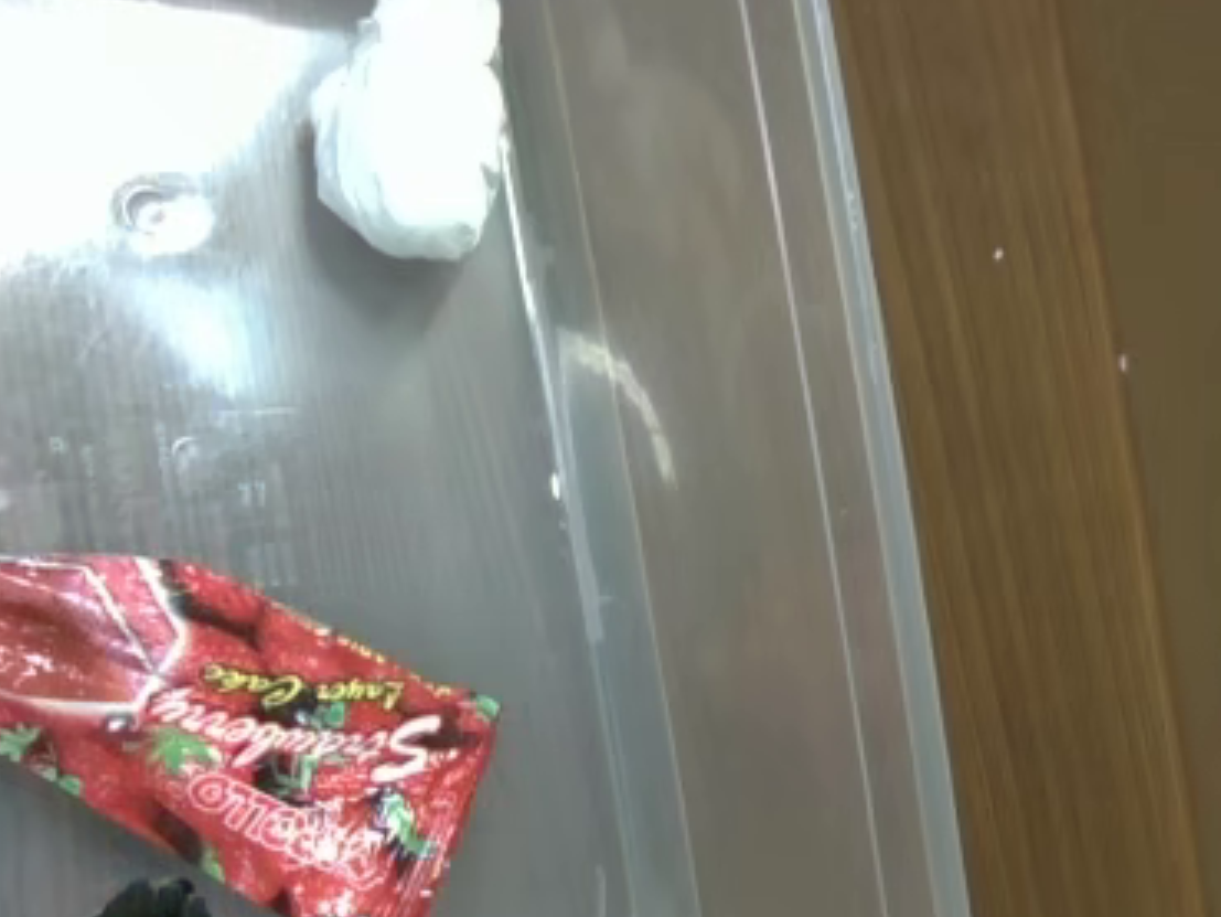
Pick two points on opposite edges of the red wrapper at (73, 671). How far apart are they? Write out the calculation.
Real size: about 4.0 cm
Opposite edges: (30, 767), (127, 556)
Size in pixels = sqrt((127 - 30)^2 + (767 - 556)^2) = 232 px
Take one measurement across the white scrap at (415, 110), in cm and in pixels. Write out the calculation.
Real size: about 4.2 cm
Opposite edges: (309, 110), (504, 110)
Size in pixels = 504 - 309 = 195 px
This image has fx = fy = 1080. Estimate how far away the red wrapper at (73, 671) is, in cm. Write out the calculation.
Distance from the camera = focal length * real size / size in pixels = 1080 * 4.0 / 232 = 18.6 cm
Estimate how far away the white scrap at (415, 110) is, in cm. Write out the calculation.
Distance from the camera = focal length * real size / size in pixels = 1080 * 4.2 / 195 = 23.3 cm
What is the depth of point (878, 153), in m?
0.360
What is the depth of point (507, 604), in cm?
25.8
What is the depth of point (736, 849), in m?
0.247
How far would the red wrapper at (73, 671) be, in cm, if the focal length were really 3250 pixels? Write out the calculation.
Distance from the camera = focal length * real size / size in pixels = 3250 * 4.0 / 232 = 56.0 cm
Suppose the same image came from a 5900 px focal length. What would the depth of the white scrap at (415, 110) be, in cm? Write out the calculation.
Distance from the camera = focal length * real size / size in pixels = 5900 * 4.2 / 195 = 127.1 cm
